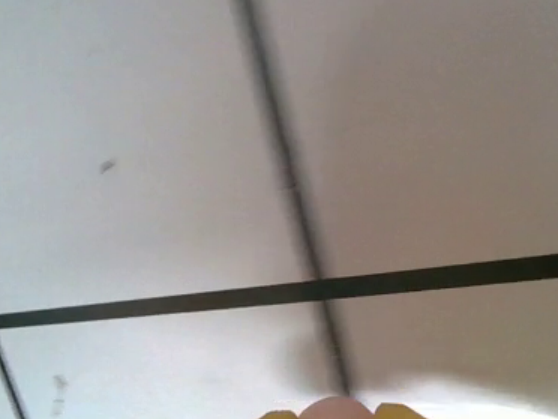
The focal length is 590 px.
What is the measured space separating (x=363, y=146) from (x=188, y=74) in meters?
0.04

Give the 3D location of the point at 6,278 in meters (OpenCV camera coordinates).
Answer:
(-0.067, 0.017, 0.151)

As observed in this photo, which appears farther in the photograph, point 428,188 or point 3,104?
point 3,104

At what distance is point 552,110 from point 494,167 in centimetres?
1.2

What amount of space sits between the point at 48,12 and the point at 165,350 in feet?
0.24

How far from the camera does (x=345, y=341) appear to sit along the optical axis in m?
0.11

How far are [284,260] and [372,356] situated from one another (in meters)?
0.02

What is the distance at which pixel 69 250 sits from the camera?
5.41 inches

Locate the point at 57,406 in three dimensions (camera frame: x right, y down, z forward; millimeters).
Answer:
(-57, 51, 155)

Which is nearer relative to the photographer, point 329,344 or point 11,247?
point 329,344

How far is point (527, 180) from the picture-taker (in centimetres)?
8.7

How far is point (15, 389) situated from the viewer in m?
0.16

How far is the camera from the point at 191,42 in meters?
0.11

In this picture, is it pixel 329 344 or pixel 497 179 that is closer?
pixel 497 179

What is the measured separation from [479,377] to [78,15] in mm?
101

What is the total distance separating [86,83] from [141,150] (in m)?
0.02

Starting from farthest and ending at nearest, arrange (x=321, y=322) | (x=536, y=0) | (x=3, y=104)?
1. (x=3, y=104)
2. (x=321, y=322)
3. (x=536, y=0)

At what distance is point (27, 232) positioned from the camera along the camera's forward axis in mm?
143

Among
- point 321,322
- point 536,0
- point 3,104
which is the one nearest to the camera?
point 536,0

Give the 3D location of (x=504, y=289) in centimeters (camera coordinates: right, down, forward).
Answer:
(3.6, 1.3, 9.3)

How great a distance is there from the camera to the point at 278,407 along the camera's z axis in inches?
4.75

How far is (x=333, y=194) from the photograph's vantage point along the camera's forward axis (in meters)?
0.10

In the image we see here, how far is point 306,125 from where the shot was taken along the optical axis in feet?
0.34
